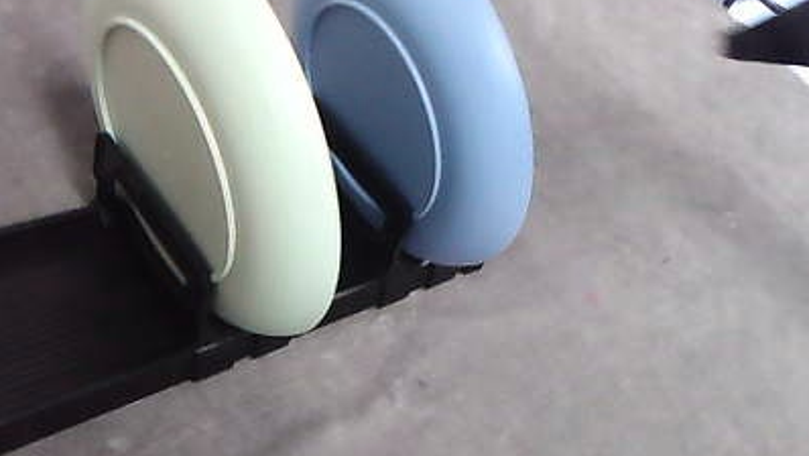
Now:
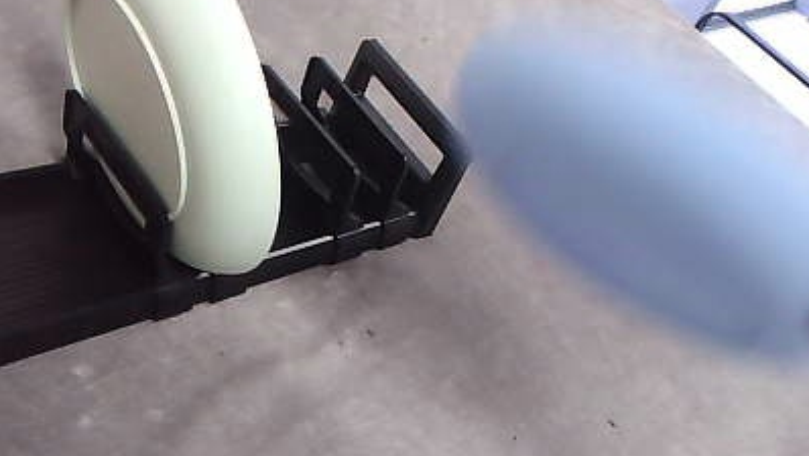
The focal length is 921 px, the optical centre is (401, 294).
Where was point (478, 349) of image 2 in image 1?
[534, 397]
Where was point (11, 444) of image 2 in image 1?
out of view
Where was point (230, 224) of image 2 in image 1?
[284, 289]
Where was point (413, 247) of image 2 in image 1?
[463, 283]
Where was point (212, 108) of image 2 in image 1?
[266, 177]
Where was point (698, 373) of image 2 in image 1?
[763, 415]
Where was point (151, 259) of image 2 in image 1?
[191, 318]
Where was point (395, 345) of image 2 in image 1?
[447, 396]
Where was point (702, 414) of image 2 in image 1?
out of view
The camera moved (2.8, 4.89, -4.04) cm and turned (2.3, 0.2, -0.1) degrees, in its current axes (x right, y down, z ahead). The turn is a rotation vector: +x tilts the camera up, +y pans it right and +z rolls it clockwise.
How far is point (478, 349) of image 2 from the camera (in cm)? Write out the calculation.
Same point in image 1: (534, 397)
Lens distortion: small
Corrected for the turn = (534, 397) rotated by (-2.3, -0.2, 0.1) degrees = (531, 435)
Disparity in y = 435 - 349 = 86 px
Pixels from centre = 435 - 294 = 141 px
Depth = (focal length * move down - pixels from centre * move ahead) / disparity = (921 * 4.89 - 141 * (-4.04)) / 86 = (4503.69 - (-569.64)) / 86 = 5073.33 / 86 = 59.0 cm
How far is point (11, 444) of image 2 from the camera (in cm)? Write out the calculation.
Same point in image 1: out of view, so can't triangulate
Depth ≈ 44.0 cm
